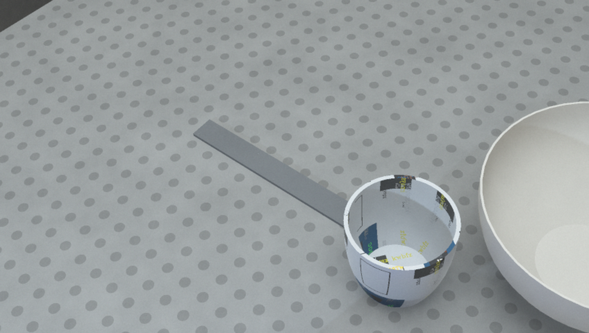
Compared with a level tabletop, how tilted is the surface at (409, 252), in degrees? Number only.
0

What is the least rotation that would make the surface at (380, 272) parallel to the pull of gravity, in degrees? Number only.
1

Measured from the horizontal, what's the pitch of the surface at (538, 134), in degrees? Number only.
76

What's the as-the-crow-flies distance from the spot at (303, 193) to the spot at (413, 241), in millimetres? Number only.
98

